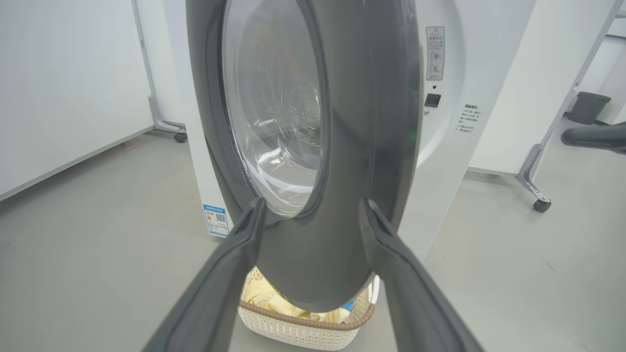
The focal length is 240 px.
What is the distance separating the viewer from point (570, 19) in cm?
76.9

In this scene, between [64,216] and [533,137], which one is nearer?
[64,216]

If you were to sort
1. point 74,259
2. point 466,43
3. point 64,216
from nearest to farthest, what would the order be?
1. point 466,43
2. point 74,259
3. point 64,216

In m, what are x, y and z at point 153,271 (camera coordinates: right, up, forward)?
(-0.404, -0.259, 0.603)

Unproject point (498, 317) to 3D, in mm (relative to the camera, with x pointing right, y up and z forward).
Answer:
(445, -354, 557)

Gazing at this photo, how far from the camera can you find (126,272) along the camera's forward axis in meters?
0.592

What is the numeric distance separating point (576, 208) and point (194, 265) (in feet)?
4.867

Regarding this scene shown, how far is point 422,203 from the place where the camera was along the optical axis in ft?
1.609

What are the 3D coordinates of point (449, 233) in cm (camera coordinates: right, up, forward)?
(46.0, -21.6, 79.9)

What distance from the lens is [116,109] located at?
103.9cm

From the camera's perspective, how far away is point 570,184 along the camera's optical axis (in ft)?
3.815

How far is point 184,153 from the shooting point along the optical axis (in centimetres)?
115.1

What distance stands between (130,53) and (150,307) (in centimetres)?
108.7

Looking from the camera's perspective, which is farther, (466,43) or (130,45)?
(130,45)

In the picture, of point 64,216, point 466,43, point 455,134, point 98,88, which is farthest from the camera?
point 98,88

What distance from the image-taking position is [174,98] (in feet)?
4.006

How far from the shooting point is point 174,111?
127.3 cm

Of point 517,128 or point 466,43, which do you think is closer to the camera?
point 466,43

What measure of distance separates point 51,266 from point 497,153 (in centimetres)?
158.7

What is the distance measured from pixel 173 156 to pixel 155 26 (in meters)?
0.594

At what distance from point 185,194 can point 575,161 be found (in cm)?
217.4

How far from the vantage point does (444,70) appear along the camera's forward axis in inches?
15.08

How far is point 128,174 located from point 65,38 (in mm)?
527
